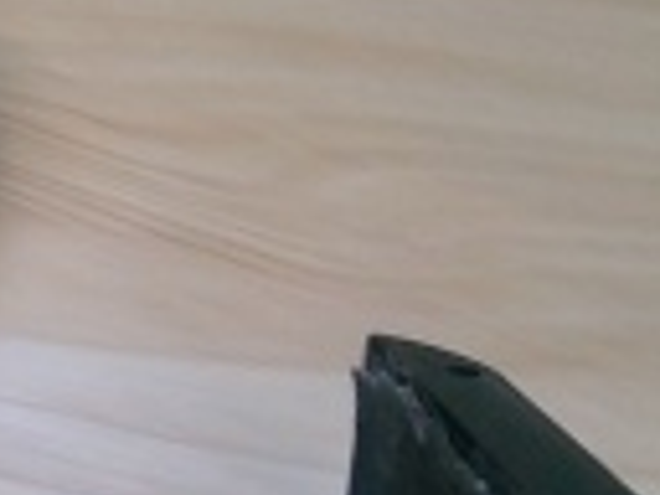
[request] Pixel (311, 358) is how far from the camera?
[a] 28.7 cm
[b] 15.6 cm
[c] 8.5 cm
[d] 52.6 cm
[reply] b
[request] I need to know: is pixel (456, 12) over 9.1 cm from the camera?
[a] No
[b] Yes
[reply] b
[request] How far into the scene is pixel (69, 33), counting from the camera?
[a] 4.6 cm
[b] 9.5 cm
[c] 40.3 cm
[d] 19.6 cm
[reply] d
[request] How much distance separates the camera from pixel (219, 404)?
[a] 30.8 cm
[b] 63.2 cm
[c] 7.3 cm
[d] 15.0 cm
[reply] d
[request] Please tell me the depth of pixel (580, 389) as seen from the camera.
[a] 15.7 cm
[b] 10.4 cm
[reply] a
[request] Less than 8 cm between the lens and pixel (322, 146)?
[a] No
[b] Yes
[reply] a
